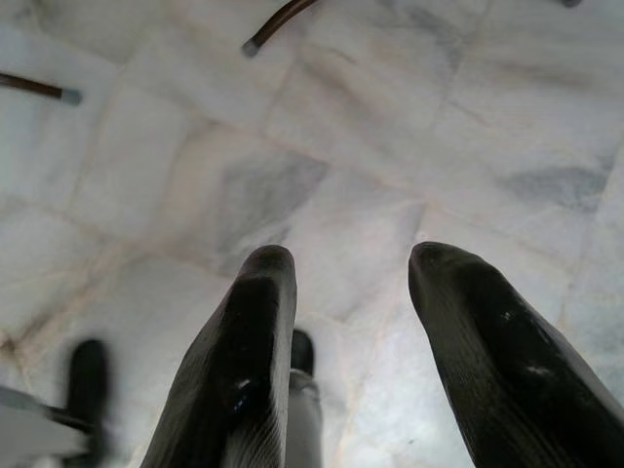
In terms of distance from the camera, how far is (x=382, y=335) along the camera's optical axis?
0.649 metres

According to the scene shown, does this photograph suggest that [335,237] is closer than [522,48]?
Yes

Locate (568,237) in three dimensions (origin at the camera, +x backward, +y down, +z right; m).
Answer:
(-0.689, 0.008, 0.453)

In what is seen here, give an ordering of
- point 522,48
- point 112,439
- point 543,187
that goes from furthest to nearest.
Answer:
point 522,48
point 543,187
point 112,439

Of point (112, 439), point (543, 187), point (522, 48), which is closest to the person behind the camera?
point (112, 439)

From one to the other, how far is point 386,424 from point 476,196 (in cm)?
41.3

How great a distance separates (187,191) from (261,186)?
5.04 inches

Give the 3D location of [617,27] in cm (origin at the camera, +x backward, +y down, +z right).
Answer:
(-85.8, -44.9, 67.0)

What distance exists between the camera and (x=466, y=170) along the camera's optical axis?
70.1 cm

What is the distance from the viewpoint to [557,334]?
0.210ft

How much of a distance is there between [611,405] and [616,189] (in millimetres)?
838

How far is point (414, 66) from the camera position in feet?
2.423

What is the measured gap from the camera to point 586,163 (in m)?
0.726

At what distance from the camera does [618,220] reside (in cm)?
69.8

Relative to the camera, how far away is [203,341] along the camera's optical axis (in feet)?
0.210

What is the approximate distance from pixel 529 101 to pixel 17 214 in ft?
3.157

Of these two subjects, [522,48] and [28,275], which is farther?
[522,48]

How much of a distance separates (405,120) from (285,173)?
0.783ft

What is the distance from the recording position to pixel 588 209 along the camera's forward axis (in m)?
0.700

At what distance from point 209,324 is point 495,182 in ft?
2.388

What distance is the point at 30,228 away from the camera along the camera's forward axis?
667 millimetres

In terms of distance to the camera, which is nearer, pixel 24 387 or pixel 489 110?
pixel 24 387

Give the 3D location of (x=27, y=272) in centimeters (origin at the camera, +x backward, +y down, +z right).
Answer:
(-65.5, 6.6, -47.2)
